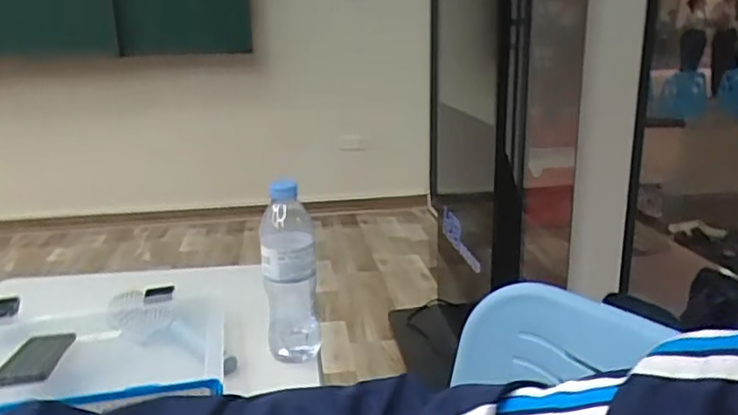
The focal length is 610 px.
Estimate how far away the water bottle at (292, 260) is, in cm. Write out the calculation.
Opposite edges: (281, 179), (298, 363)
True size ≈ 21.9 cm
Apparent size = √((298 − 281)² + (363 − 179)²) = 185 px
Depth = focal length × true size / apparent size = 610 × 21.9 / 185 = 72.2 cm
